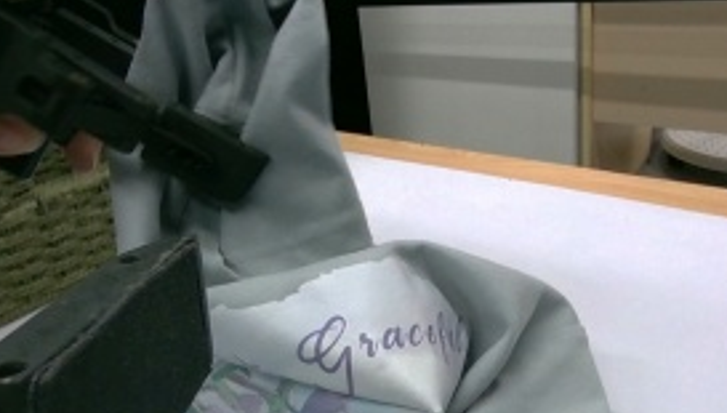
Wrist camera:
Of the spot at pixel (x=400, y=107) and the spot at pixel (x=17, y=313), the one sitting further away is the spot at pixel (x=400, y=107).
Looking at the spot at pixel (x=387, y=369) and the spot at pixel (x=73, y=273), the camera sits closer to the spot at pixel (x=387, y=369).
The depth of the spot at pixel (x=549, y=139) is 1.552m.
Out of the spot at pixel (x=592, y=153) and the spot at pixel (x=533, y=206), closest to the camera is the spot at pixel (x=533, y=206).
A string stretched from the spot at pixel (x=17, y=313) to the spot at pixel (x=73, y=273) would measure 0.041m.
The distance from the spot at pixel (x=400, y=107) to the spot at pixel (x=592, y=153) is 0.633m.
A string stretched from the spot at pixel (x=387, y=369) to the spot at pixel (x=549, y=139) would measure 1.476m.
